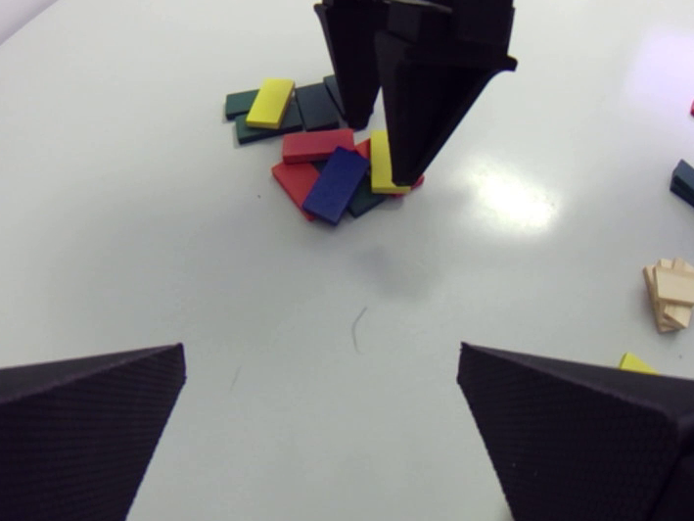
Which is the more faraway one, the spot at column 315, row 28 or the spot at column 283, row 399? -> The spot at column 315, row 28
How far is the spot at column 414, row 276 from me, looking through this camera? -> About 225 millimeters
I want to know how far the spot at column 593, row 140 is from the camera. -> About 264 millimeters
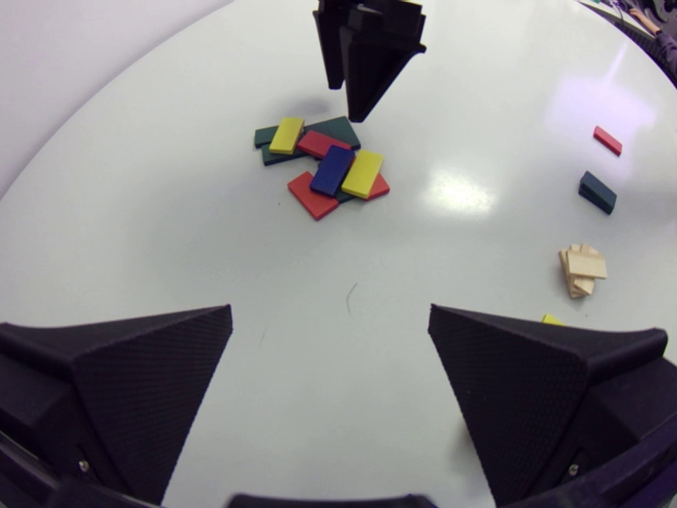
Which is the more faraway one, the spot at column 327, row 58 or the spot at column 376, row 16? -> The spot at column 327, row 58
How far is the spot at column 158, row 403 from me, looking through this camera? -> About 62 millimeters
I want to know how far the spot at column 405, row 170 is from the camera. -> About 256 millimeters
